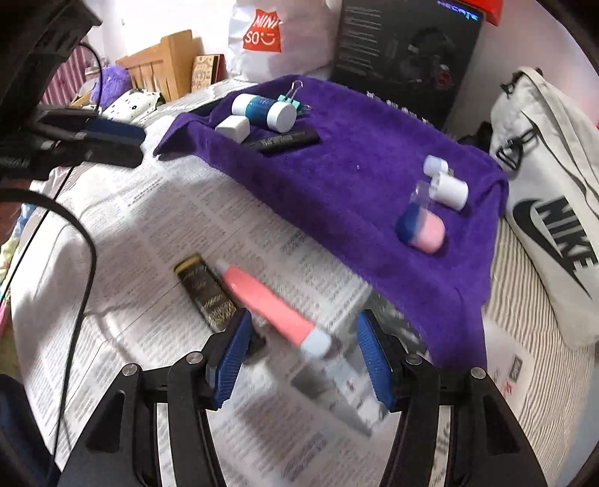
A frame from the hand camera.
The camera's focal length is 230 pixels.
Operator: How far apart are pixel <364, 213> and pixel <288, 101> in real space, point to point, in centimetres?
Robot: about 19.2cm
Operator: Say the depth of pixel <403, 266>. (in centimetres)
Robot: about 11.9cm
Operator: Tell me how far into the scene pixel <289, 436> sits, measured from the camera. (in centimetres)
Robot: about 9.8cm
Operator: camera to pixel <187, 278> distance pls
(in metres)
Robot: about 0.134m
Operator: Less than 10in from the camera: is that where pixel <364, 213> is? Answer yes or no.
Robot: yes
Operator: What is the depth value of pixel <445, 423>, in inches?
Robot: about 3.9in
